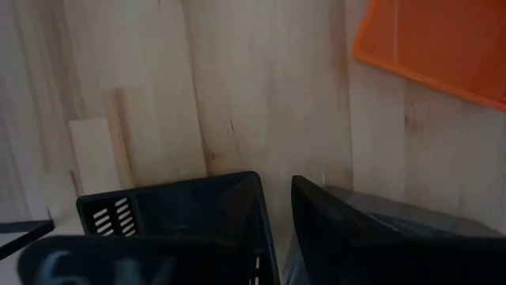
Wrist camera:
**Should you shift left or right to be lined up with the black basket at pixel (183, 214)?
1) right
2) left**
2

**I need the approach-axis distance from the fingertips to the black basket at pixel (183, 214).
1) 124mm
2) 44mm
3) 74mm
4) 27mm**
1

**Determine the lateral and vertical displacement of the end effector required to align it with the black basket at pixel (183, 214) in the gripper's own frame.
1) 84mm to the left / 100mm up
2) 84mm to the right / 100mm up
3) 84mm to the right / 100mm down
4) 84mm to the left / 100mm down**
4

